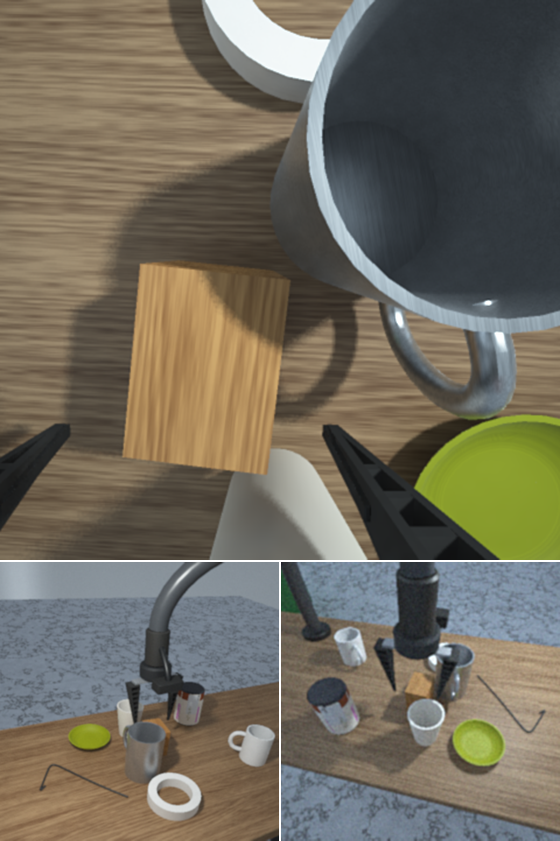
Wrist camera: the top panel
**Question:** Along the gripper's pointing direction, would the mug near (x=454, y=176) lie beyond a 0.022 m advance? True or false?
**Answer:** true

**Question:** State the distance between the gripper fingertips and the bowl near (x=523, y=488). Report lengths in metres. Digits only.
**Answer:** 0.172

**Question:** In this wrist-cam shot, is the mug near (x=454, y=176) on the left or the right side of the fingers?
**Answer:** right

